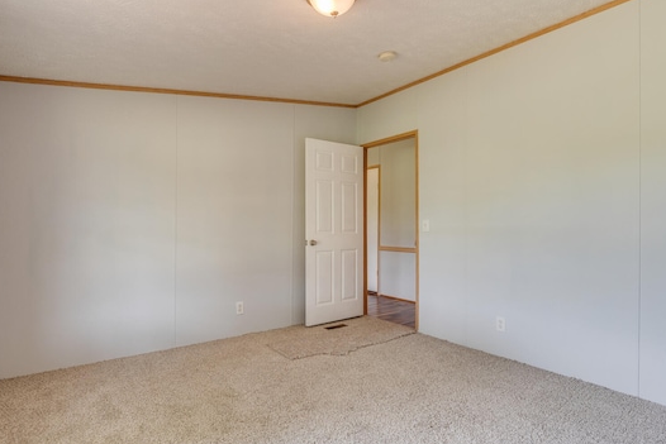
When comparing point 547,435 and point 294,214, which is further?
point 294,214

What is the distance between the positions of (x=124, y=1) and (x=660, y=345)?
3.67 metres

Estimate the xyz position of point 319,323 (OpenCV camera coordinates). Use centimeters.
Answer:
(-14, 109, 446)

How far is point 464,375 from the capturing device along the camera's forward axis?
3.00 metres

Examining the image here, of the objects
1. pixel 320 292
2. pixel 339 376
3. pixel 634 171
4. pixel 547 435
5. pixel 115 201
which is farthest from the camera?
pixel 320 292

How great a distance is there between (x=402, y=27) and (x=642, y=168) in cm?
173

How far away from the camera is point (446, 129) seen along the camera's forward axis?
3.78 meters

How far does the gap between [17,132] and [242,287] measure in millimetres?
2318

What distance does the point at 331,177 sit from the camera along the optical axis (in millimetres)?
4562

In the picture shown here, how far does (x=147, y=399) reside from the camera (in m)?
2.70

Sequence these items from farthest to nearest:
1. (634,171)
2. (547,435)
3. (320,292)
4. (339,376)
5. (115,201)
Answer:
(320,292) → (115,201) → (339,376) → (634,171) → (547,435)

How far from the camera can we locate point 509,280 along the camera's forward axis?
325cm

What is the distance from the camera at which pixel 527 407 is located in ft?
8.10

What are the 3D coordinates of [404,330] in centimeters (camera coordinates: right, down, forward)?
(72, 109, 415)

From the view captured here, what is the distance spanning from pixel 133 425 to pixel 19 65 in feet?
9.08

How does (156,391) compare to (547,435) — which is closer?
(547,435)

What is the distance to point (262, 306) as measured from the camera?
4310 millimetres

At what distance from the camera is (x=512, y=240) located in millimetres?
3233

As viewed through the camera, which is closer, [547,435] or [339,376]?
[547,435]

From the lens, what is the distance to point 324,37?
115 inches

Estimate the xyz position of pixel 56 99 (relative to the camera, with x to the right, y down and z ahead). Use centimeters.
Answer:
(-232, -103, 345)

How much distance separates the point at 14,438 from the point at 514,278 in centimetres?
337

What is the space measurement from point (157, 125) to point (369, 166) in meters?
3.51
